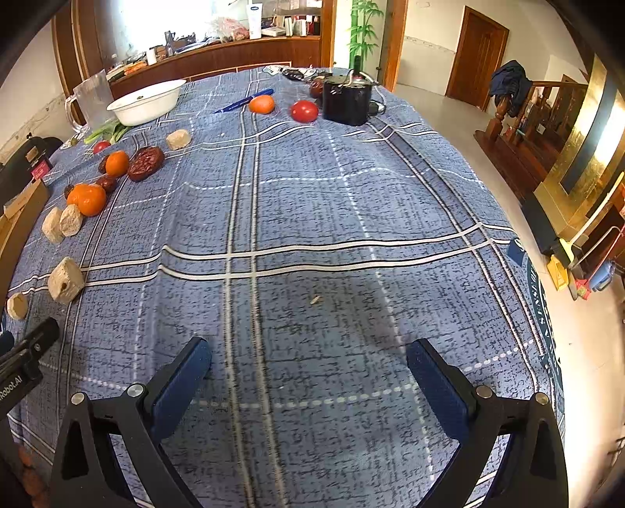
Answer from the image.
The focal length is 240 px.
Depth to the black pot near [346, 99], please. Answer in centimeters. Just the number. 21.1
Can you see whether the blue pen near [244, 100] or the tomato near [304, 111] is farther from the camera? blue pen
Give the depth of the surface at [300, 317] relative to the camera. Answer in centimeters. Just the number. 12.0
